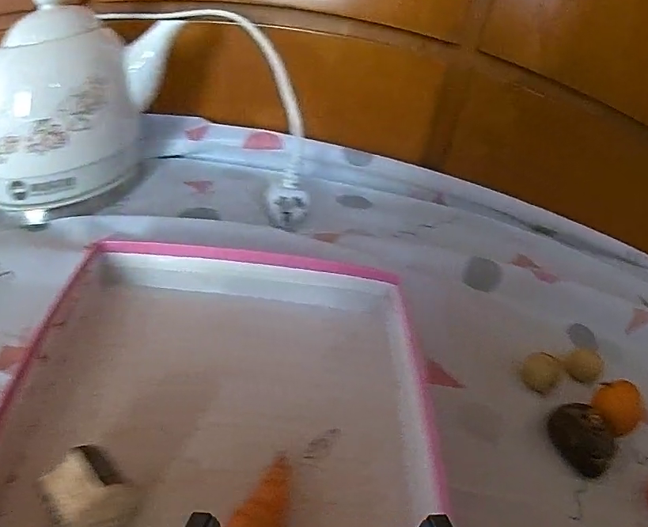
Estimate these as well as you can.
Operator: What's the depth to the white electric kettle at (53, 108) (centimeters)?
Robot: 30.6 centimeters
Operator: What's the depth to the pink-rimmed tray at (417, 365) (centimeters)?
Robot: 23.0 centimeters
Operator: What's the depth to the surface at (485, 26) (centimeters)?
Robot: 41.2 centimeters
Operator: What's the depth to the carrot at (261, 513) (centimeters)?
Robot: 16.1 centimeters
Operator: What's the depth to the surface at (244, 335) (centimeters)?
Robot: 26.4 centimeters
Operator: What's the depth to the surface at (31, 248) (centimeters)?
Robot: 29.8 centimeters
